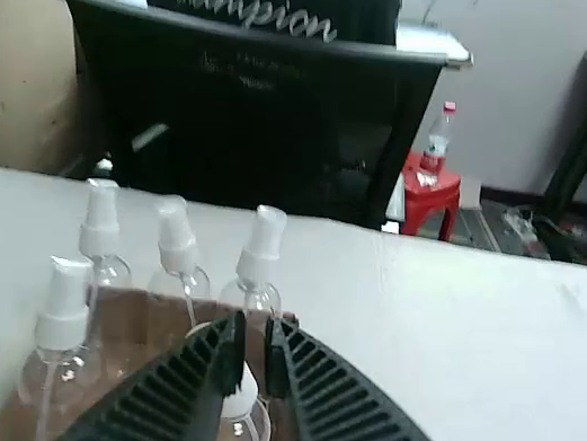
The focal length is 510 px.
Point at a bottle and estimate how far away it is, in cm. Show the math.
Location: (439, 133)
Opposite edges: (425, 185), (450, 102)
Size in pixels = sqrt((450 - 425)**2 + (185 - 102)**2) = 87 px
True size ~ 20.4 cm
Distance from the camera = focal length * true size / size in pixels = 510 * 20.4 / 87 = 119.6 cm
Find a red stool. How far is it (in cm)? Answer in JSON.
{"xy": [425, 200], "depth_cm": 125.7}
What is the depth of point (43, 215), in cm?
50.4
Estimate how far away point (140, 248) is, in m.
0.490
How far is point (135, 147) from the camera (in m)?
0.751
